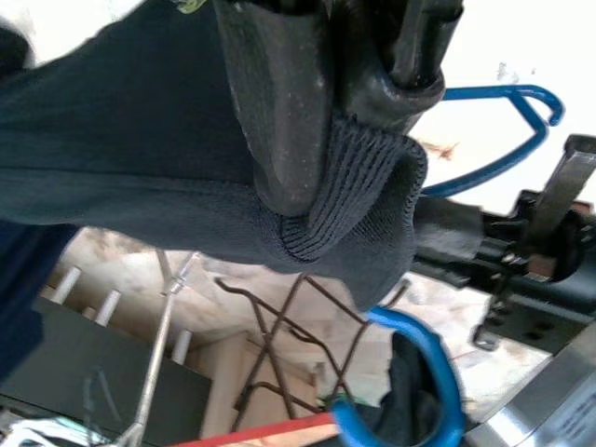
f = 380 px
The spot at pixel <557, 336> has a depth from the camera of 0.18 m.
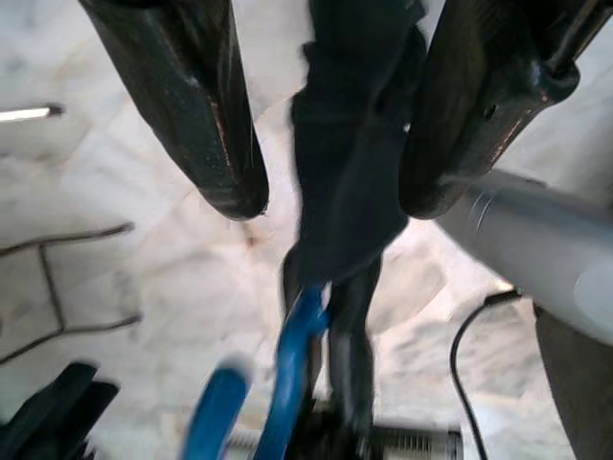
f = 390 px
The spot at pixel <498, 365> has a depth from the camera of 0.93 m.
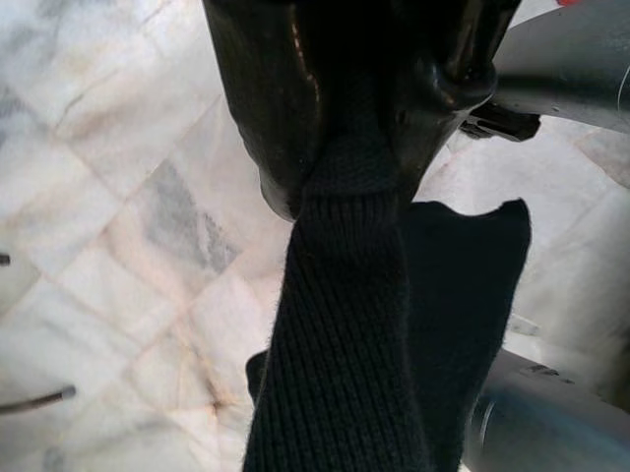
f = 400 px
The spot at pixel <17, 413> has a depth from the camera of 0.83 m.
